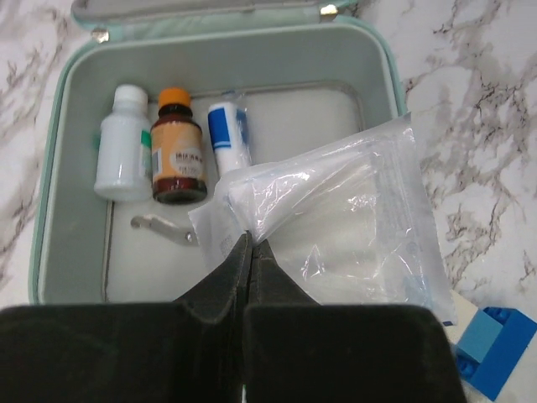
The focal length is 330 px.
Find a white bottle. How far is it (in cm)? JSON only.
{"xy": [123, 165], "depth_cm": 26.6}
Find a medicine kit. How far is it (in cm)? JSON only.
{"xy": [314, 70], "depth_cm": 29.7}
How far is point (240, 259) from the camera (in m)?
0.114
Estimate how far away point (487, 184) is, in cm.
29.2
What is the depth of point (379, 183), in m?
0.139
